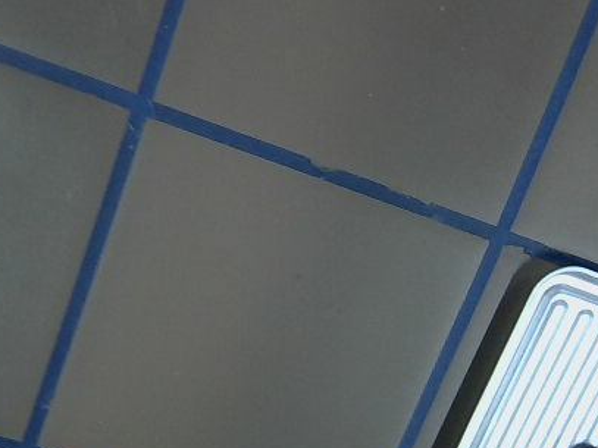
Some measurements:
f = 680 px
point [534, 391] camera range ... 465 mm.
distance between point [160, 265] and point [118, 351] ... 64 mm.
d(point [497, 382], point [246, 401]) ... 170 mm.
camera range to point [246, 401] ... 450 mm.
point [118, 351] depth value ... 435 mm.
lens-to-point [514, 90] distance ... 426 mm.
